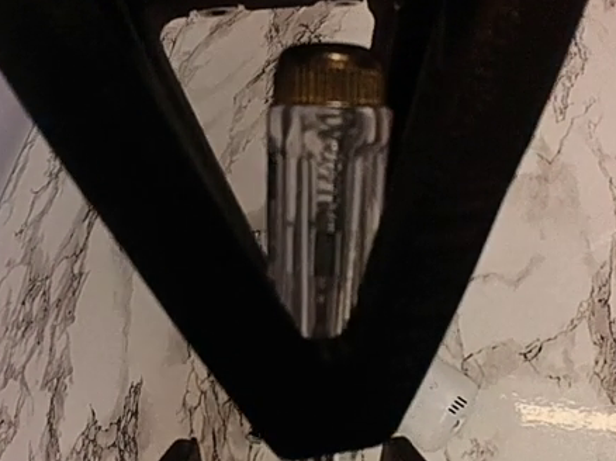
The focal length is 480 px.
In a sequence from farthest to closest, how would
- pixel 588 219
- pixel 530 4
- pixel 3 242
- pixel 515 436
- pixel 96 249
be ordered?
1. pixel 3 242
2. pixel 96 249
3. pixel 588 219
4. pixel 515 436
5. pixel 530 4

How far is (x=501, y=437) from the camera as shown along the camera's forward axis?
0.730ft

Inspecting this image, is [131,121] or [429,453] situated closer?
[131,121]

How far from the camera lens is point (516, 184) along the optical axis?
0.888 ft

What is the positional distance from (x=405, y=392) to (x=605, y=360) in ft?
0.744

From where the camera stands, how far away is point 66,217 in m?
0.430

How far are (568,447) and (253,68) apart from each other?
14.61 inches

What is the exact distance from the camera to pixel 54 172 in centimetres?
47.1

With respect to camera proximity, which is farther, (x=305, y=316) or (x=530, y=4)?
(x=305, y=316)

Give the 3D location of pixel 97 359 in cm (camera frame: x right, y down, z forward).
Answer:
(-16.8, 10.5, 34.8)

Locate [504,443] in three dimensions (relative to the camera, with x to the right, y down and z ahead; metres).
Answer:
(0.104, 0.113, 0.221)

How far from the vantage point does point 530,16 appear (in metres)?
0.034

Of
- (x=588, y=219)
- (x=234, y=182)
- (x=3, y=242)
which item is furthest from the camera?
(x=3, y=242)

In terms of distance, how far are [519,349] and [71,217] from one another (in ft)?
1.323

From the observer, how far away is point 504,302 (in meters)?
0.249

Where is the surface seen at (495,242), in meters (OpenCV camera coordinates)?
(0.110, 0.007, 0.264)

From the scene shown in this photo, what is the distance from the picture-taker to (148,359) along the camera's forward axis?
32.8 centimetres

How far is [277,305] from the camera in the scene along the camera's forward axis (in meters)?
0.044

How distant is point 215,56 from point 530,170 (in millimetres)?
305

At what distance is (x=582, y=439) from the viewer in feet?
0.670

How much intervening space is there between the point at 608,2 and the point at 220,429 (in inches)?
16.43

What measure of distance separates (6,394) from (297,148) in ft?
1.535

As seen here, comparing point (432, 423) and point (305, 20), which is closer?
point (432, 423)
